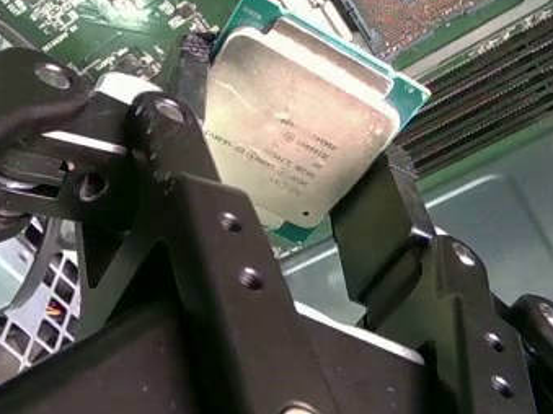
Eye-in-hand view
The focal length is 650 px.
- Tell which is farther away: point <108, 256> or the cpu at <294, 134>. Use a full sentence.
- Of the pair point <108, 256> and the cpu at <294, 134>, the one farther out is the cpu at <294, 134>.
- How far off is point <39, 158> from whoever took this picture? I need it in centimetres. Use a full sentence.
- Along the camera's viewing axis, point <39, 158> is 10.6 centimetres out.
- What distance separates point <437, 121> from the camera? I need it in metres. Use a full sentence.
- The distance from the camera to point <437, 121> is 0.263 metres.
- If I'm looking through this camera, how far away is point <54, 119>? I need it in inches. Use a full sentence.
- The camera sees point <54, 119> at a depth of 4.0 inches.
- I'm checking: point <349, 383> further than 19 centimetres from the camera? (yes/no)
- No.
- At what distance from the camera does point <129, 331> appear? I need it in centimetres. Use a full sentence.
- From the viewpoint of this photo, point <129, 331> is 7.6 centimetres away.
